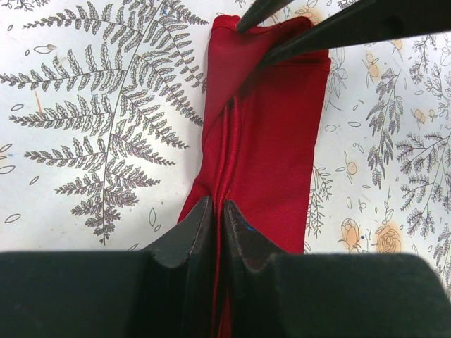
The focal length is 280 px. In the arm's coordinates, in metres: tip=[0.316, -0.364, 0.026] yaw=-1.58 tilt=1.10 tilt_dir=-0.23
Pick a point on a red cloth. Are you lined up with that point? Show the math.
Red cloth: pixel (263, 112)
Where the gripper would land if it went straight down: (217, 204)
Gap right in the image: about 0.029 m
Gap up in the image: about 0.056 m
Image right, in the arm's axes = (cos(yaw), sin(yaw)) = (cos(-1.58), sin(-1.58)) = (-0.009, -1.000)
Image up, in the arm's axes = (-sin(yaw), cos(yaw)) = (1.000, -0.009)
Move = gap right * image right + gap up * image up = 0.029 * (-0.009, -1.000) + 0.056 * (1.000, -0.009) = (0.056, -0.030) m
New position = tip + move = (0.316, -0.364) + (0.056, -0.030) = (0.372, -0.394) m
Length of the move = sqrt(0.056^2 + (-0.030)^2) = 0.064 m
Lined up (within 0.02 m)? 0.064 >= 0.02, so no
